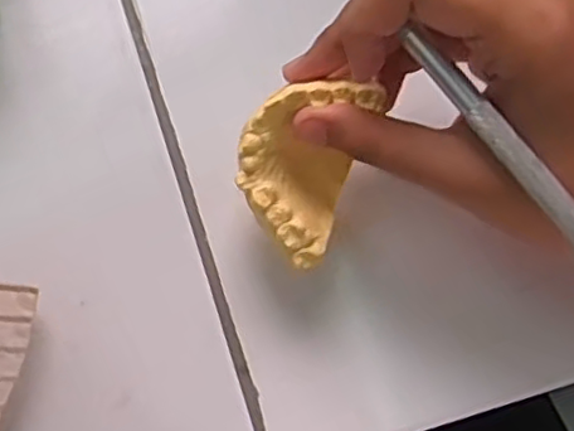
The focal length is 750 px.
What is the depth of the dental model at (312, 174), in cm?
26.3
